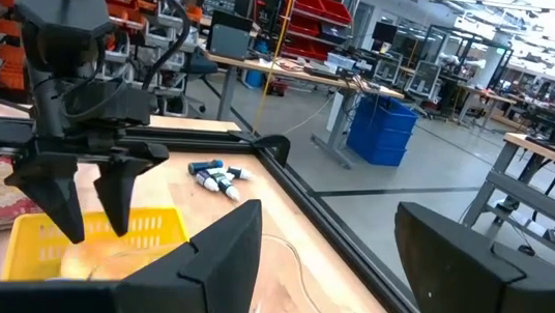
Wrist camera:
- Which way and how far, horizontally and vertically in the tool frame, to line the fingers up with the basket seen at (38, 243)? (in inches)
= left 10.3 / down 5.5
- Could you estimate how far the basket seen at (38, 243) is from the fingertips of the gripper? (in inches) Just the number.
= 13.6
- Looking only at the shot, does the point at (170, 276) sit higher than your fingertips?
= no
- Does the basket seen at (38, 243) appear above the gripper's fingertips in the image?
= no
